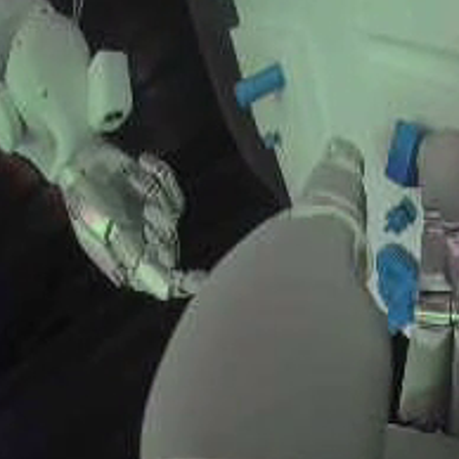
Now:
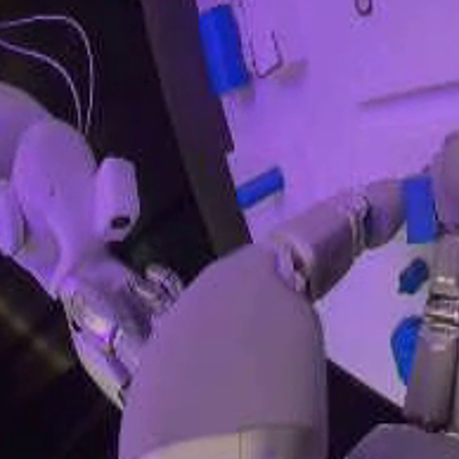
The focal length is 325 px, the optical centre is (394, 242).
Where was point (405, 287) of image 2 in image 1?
[391, 226]
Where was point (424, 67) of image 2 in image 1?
[435, 26]
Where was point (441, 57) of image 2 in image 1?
[454, 24]
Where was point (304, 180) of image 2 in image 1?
[305, 80]
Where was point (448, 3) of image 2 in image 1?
out of view
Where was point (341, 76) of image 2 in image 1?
out of view
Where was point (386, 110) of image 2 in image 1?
[392, 49]
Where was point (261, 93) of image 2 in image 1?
out of view
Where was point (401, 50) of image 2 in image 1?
out of view
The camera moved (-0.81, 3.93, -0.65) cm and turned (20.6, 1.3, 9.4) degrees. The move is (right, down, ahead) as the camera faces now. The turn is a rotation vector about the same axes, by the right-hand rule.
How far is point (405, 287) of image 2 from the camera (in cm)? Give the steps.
Match in image 1: (391, 226)
Lens distortion: too large to triangulate
Estimated depth ≈ 18.9 cm
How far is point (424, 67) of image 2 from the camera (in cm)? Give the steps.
Match in image 1: (435, 26)
Lens distortion: too large to triangulate
Estimated depth ≈ 13.9 cm
